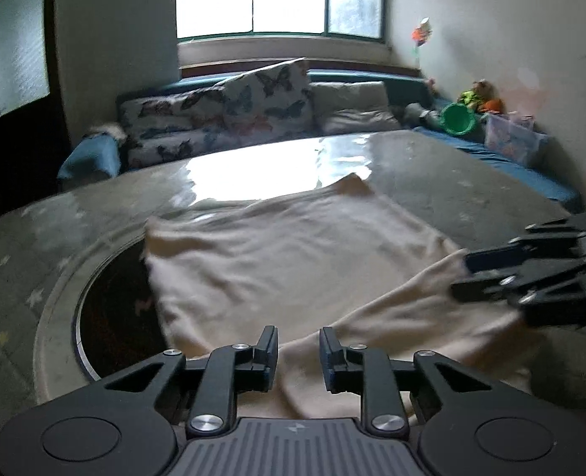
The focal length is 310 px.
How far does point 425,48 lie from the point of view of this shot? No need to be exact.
231 cm
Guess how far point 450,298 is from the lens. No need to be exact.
20 cm
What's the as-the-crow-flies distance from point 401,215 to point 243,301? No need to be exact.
18 cm
